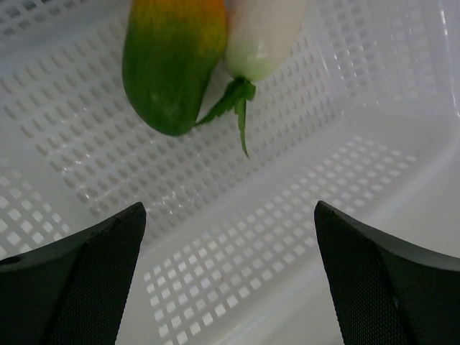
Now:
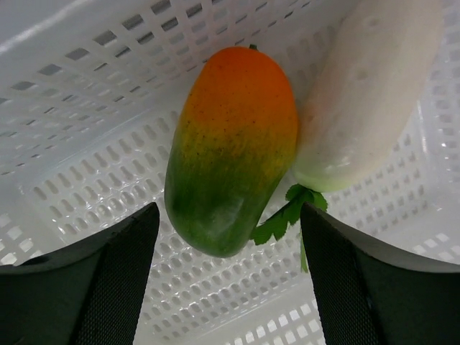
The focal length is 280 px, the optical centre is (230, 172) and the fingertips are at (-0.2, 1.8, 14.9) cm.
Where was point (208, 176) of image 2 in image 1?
[160, 37]
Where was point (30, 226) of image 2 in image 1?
out of view
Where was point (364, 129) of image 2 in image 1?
[273, 14]
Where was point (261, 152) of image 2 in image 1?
[199, 17]
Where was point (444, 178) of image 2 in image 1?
[341, 87]
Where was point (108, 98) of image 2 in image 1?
out of view
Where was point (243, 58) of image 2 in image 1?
out of view
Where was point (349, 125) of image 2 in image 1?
[263, 9]
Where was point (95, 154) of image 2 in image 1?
[52, 56]
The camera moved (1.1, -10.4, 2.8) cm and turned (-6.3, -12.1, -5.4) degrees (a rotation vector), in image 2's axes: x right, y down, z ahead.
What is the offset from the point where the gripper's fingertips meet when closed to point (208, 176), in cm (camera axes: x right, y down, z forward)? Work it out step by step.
Match in image 1: (160, 37)
Lens distortion: small
Without the rotation = (160, 37) rotated by (6.3, 12.1, 5.4) degrees = (233, -3)
Disparity in y = -3 - 176 = -179 px
Pixels from centre = -3 - 172 = -175 px
Depth = (focal length * move down - pixels from centre * move ahead) / disparity = (280 * (-10.4) - (-175) * 2.8) / (-179) = (-2912 - (-490)) / (-179) = -2422 / (-179) = 13.5 cm
Right of the camera = (x - centre x) * depth / focal length = (208 - 230) * 13.5 / 280 = -1.1 cm
Down from the camera = (y - centre y) * depth / focal length = (176 - 172) * 13.5 / 280 = 0.2 cm
Offset = (right, down, depth) - fingertips = (-1.1, 0.2, 13.5) - (-0.2, 1.8, 14.9) = (-0.9, -1.6, -1.4) cm
Between the fingers? no
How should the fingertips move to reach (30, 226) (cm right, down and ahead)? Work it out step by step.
Match in image 1: out of view, so can't triangulate
Depth ~ 18.0 cm
Right of the camera ~ -13.0 cm
Down from the camera ~ 3.6 cm
Offset = (right, down, depth) - fingertips = (-13.0, 3.6, 18.0) - (-0.2, 1.8, 14.9) = (-12.8, 1.8, 3.1) cm
Between the fingers? no
